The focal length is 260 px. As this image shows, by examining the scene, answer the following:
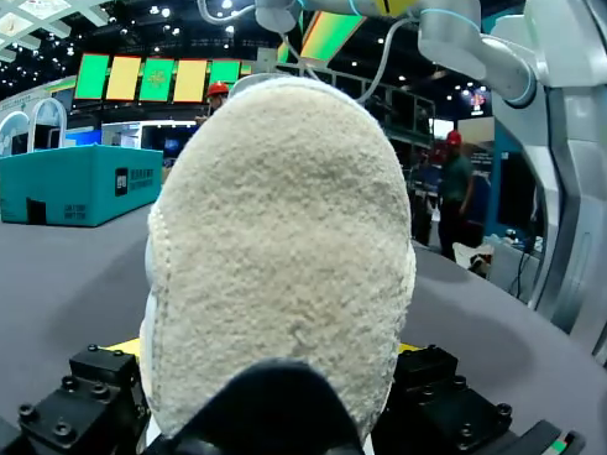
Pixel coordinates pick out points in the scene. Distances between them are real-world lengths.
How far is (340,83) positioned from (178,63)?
12.393 feet

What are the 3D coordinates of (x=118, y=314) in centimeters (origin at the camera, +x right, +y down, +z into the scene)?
(-13.2, 6.2, 14.5)

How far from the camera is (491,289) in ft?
0.970

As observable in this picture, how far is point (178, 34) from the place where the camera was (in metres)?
3.803

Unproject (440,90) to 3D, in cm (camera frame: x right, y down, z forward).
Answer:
(256.0, -249.9, 383.6)

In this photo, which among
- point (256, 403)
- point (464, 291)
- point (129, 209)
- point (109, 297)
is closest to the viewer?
point (256, 403)

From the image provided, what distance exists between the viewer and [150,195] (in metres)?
0.586

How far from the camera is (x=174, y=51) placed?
3.936 m

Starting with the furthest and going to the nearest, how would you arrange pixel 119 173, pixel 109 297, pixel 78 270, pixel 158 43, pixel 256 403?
1. pixel 158 43
2. pixel 119 173
3. pixel 78 270
4. pixel 109 297
5. pixel 256 403

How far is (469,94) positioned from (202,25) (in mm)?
5113

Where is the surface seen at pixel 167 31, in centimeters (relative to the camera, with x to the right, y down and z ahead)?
(-260.9, -411.9, 369.9)

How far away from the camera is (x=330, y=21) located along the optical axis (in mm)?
3141

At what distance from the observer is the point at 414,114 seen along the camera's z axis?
238.6cm

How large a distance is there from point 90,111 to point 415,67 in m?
6.578

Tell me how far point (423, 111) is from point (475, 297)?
2.731m

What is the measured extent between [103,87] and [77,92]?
2.087 feet

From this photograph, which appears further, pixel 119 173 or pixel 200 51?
pixel 200 51

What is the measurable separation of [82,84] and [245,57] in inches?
139.30

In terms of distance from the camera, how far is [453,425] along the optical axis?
41 mm

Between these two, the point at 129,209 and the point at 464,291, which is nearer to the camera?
the point at 464,291

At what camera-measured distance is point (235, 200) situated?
0.051 m

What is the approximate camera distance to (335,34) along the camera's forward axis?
345.0cm

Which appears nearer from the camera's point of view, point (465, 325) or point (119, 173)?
point (465, 325)
